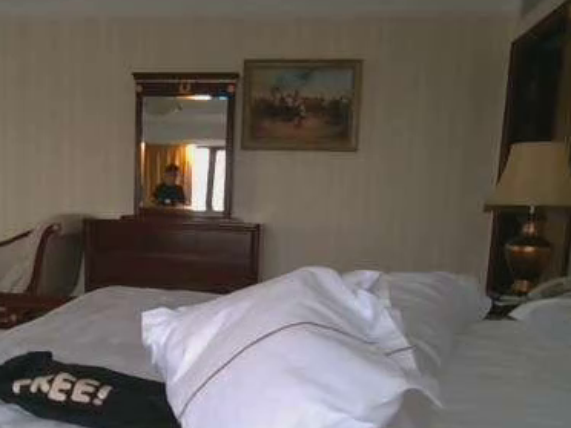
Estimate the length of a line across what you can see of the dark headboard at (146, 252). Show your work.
Actual size: about 113.5 cm
Endpoints: (84, 251), (259, 255)
Size in pixels = sqrt((259 - 84)^2 + (255 - 251)^2) = 175 px
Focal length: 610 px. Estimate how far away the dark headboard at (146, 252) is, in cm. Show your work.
Distance from the camera = focal length * actual size / size in pixels = 610 * 113.5 / 175 = 395.6 cm
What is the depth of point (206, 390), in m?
0.793
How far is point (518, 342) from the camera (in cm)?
188.6
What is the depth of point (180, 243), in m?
3.846
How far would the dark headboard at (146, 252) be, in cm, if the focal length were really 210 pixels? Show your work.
Distance from the camera = focal length * actual size / size in pixels = 210 * 113.5 / 175 = 136.2 cm
